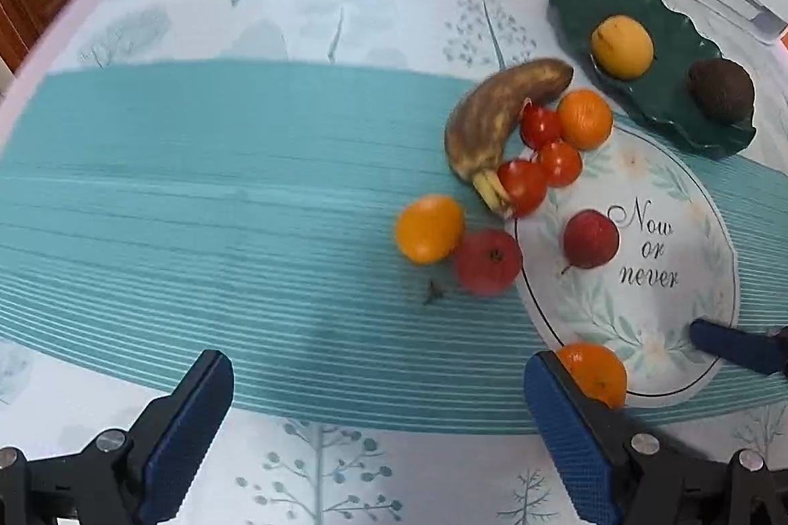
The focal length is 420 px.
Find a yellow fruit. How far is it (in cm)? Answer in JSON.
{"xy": [620, 46], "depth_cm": 25.2}
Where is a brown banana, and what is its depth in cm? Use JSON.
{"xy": [501, 109], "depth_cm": 22.1}
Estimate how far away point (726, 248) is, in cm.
23.3
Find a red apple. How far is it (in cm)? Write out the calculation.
Location: (488, 261)
Endpoints: (452, 262), (522, 262)
Size in pixels = 522 - 452 = 70 px
Real size ≈ 3.5 cm
Distance from the camera = focal length · real size / size in pixels = 420 · 3.5 / 70 = 21.0 cm
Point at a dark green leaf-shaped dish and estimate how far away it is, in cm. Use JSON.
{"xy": [666, 92], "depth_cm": 28.5}
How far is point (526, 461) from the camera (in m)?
0.177
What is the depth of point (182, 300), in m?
0.202
